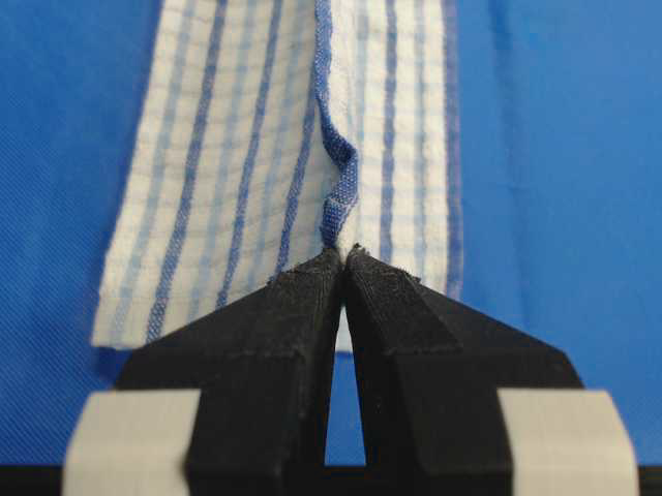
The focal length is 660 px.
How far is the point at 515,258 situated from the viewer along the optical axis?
0.913 feet

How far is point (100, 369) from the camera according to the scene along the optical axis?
0.787 ft

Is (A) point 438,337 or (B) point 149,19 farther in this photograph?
(B) point 149,19

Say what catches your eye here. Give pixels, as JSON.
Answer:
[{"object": "hem", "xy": [340, 186]}]

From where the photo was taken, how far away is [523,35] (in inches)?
12.57

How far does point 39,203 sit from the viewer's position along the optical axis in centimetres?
26.1

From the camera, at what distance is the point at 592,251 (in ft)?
0.93

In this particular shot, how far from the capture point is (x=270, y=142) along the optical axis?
276mm

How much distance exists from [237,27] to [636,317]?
0.22 m

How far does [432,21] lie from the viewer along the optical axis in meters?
0.32

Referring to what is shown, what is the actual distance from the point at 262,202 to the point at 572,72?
16.7 centimetres

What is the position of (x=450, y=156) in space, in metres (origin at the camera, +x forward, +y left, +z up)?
(0.293, -0.059, 0.039)

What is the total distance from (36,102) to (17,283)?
82mm

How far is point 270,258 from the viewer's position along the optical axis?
0.828 ft

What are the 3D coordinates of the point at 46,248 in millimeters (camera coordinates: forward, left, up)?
(254, 106, -2)

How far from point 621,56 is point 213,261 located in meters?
0.23

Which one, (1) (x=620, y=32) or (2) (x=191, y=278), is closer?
(2) (x=191, y=278)

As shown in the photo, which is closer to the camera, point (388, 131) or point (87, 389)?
point (87, 389)
